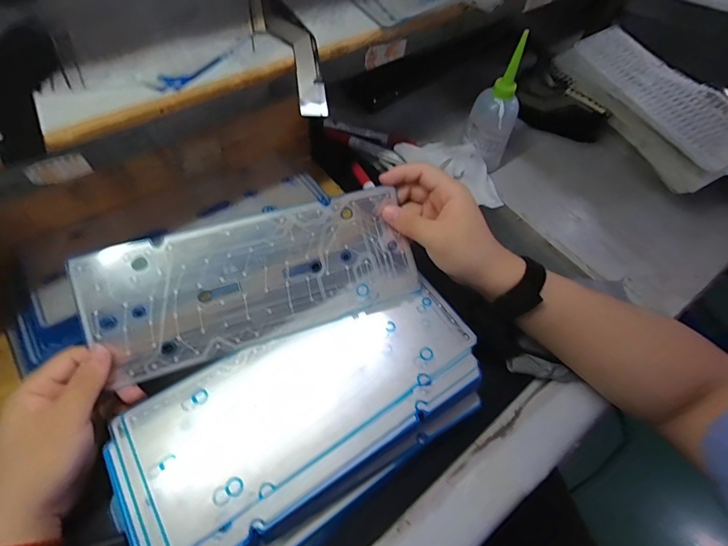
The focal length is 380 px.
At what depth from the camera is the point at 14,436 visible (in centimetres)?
26.6

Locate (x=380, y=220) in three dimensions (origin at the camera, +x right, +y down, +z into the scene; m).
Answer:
(0.016, -0.051, 0.369)

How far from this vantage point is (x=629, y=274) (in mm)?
488

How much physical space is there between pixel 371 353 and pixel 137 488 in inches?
7.78

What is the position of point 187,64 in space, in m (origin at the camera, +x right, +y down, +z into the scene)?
(-0.134, -0.158, 0.290)

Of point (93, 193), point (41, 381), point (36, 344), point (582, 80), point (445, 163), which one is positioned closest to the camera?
point (41, 381)

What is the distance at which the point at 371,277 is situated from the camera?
363 millimetres

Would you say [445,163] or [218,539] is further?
[445,163]

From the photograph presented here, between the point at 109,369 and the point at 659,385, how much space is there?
0.475 m

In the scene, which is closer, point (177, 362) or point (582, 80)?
point (177, 362)

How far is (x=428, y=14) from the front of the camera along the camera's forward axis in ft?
1.198

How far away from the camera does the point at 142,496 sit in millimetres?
267

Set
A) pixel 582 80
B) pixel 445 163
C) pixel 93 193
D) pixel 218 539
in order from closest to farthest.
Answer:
pixel 218 539 → pixel 93 193 → pixel 445 163 → pixel 582 80

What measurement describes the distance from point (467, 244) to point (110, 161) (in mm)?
359

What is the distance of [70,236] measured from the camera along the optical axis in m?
0.390

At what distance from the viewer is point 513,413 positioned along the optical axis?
0.382 m

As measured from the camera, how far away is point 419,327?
14.09 inches

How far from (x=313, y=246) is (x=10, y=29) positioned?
281mm

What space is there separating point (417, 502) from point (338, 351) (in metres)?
0.147

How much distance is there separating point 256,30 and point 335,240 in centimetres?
18.8

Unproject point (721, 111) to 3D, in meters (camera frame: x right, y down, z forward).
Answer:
(0.489, -0.221, 0.524)

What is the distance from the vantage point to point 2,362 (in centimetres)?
35.7

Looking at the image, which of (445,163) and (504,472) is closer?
(504,472)
